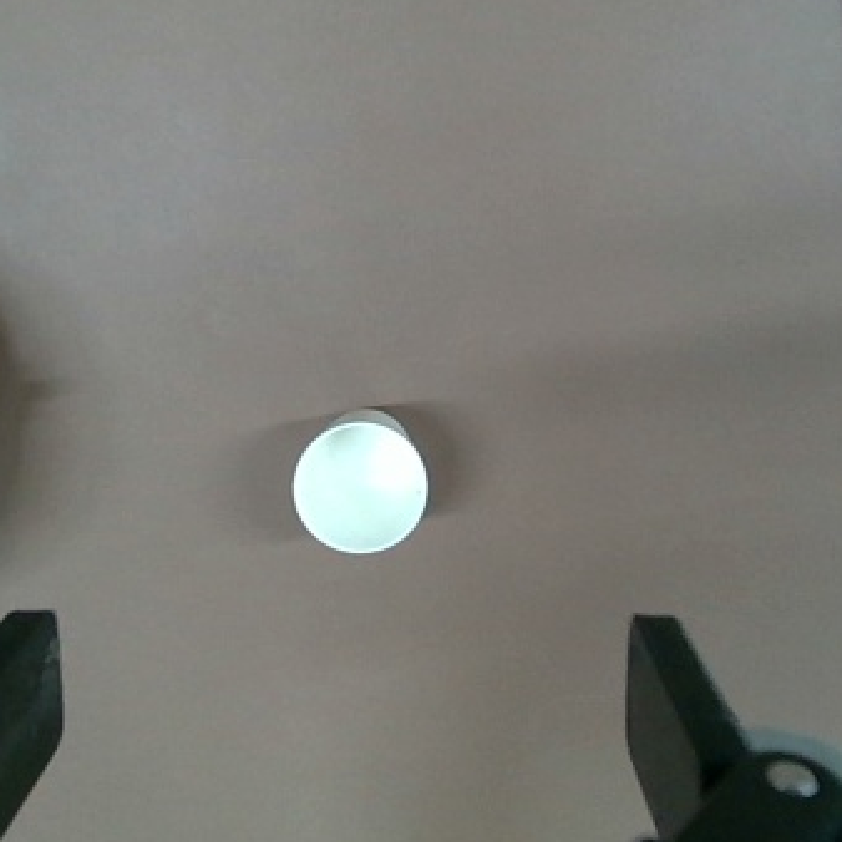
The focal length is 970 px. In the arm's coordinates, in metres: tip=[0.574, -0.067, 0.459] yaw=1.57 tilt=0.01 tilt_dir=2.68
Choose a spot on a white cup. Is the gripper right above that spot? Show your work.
White cup: pixel (359, 484)
Where the gripper would land: (386, 341)
Gap right in the picture ≈ -0.015 m
Gap up in the picture ≈ -0.072 m
Picture right, in the arm's axes = (cos(yaw), sin(yaw)) = (cos(1.57), sin(1.57)) = (0.001, 1.000)
Picture up, in the arm's axes = (-sin(yaw), cos(yaw)) = (-1.000, 0.001)
Move = gap right × picture right + gap up × picture up = -0.015 × (0.001, 1.000) + (-0.072) × (-1.000, 0.001) = (0.072, -0.015) m
Target = tip + move = (0.574, -0.067) + (0.072, -0.015) = (0.646, -0.082) m
Distance to move = √(0.072² + (-0.015)²) = 0.074 m
Lined up (within 0.02 m)? 0.074 ≥ 0.02, so no
